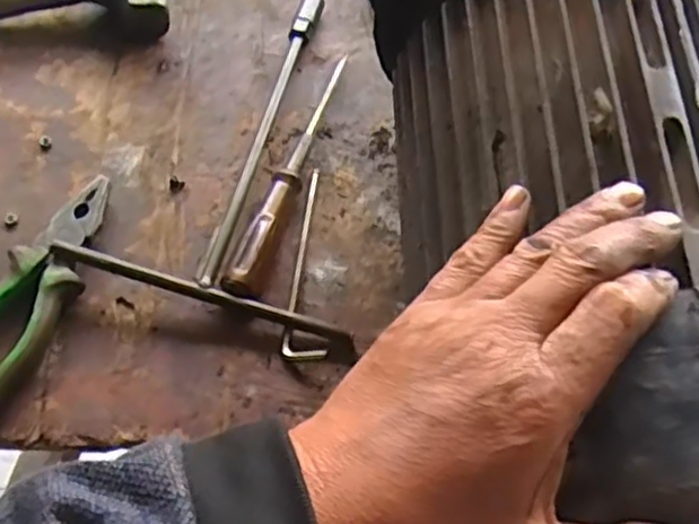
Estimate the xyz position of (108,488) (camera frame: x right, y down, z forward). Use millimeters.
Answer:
(-81, 77, 256)

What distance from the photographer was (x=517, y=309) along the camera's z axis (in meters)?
0.276

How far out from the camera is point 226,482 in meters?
0.258

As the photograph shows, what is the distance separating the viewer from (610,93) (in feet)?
1.156

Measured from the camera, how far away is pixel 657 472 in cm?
27.0

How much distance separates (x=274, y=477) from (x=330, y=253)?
0.904 feet

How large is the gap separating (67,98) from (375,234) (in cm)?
25.8

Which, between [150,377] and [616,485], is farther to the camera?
[150,377]

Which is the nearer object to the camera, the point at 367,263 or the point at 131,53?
the point at 367,263

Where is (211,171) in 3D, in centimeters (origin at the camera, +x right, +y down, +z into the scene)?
(-10.0, -6.6, 54.8)

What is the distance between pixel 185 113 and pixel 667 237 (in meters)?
0.381

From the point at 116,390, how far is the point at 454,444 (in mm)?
264

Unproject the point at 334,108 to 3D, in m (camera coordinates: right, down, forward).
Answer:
(-0.011, -0.118, 0.590)

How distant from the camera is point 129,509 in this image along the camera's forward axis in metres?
0.245

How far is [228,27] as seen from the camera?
62.4cm

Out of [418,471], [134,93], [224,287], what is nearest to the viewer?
[418,471]

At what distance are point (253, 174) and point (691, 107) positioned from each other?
0.292m

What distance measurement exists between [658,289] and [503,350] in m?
0.064

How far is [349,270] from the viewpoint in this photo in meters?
0.519

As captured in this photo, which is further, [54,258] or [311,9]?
[311,9]

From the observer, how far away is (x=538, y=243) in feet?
0.988

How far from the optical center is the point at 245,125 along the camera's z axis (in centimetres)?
57.4

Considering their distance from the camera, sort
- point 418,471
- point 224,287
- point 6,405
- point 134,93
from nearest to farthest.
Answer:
point 418,471
point 6,405
point 224,287
point 134,93
